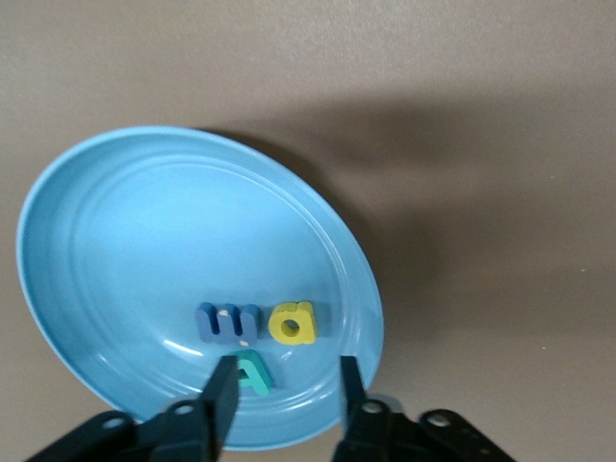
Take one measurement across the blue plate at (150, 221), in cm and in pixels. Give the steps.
Physical size ≈ 19.0 cm
Edge pixels: (18, 225), (381, 343)
Apparent size = √((381 − 18)² + (343 − 225)²) = 382 px
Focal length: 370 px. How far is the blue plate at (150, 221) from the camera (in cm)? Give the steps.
Distance = focal length × physical size / apparent size = 370 × 19.0 / 382 = 18.4 cm
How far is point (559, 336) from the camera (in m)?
0.191
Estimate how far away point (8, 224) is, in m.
0.223
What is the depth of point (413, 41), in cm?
14.9
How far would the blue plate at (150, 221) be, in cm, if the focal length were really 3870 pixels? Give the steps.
Distance = focal length × physical size / apparent size = 3870 × 19.0 / 382 = 192.5 cm
